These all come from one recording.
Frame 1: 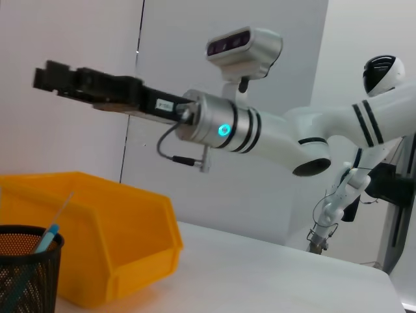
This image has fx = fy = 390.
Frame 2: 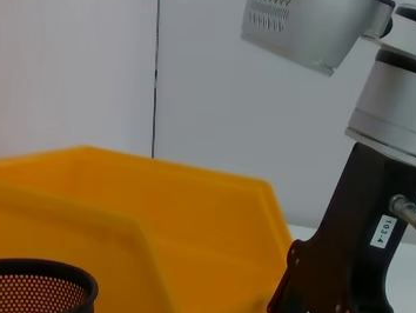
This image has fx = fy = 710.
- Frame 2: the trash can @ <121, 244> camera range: 39.9 cm
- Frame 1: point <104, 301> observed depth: 42.2 cm
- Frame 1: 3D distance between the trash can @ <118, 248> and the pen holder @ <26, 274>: 24.2 cm
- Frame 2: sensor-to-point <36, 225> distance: 44.1 cm
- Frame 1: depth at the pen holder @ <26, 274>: 32.5 cm
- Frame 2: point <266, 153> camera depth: 84.3 cm
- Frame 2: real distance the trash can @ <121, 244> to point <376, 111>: 15.7 cm
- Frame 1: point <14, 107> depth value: 57.5 cm
